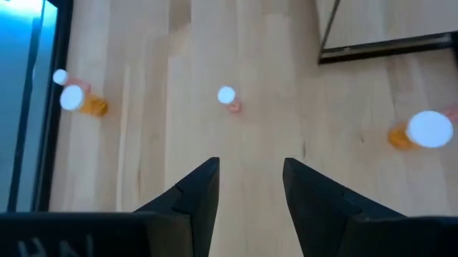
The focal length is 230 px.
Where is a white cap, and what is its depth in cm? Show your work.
Location: (430, 126)
Edges: (430, 111), (430, 147)
Apparent size = 147 - 111 = 36 px
True size ~ 4.5 cm
Depth = focal length * true size / apparent size = 230 * 4.5 / 36 = 28.8 cm
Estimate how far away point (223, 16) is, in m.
0.446
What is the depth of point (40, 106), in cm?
47.8
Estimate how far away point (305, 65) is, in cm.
39.4
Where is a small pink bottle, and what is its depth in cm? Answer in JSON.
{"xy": [227, 98], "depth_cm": 34.1}
